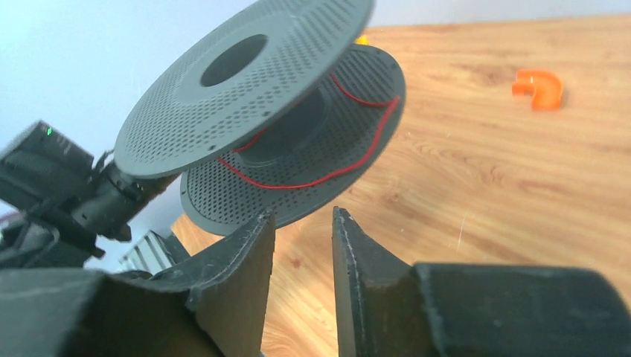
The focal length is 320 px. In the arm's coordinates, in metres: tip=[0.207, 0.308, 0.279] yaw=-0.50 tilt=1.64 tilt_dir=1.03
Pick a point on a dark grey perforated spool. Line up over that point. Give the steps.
Dark grey perforated spool: pixel (209, 103)
Spot straight below the gripper: below the image
Gap right in the image ≈ -0.037 m
Gap up in the image ≈ 0.063 m
Image right, in the arm's axes = (cos(yaw), sin(yaw)) = (cos(-0.50), sin(-0.50)) = (0.878, -0.479)
Image up, in the arm's axes = (-sin(yaw), cos(yaw)) = (0.479, 0.878)
Move = gap right * image right + gap up * image up = -0.037 * (0.878, -0.479) + 0.063 * (0.479, 0.878) = (-0.002, 0.073) m
Goal = tip + move = (0.207, 0.308) + (-0.002, 0.073) = (0.205, 0.381) m
Length of the move = sqrt((-0.002)^2 + 0.073^2) = 0.073 m
Lined up before the move (within 0.02 m)? 0.073 >= 0.02, so no
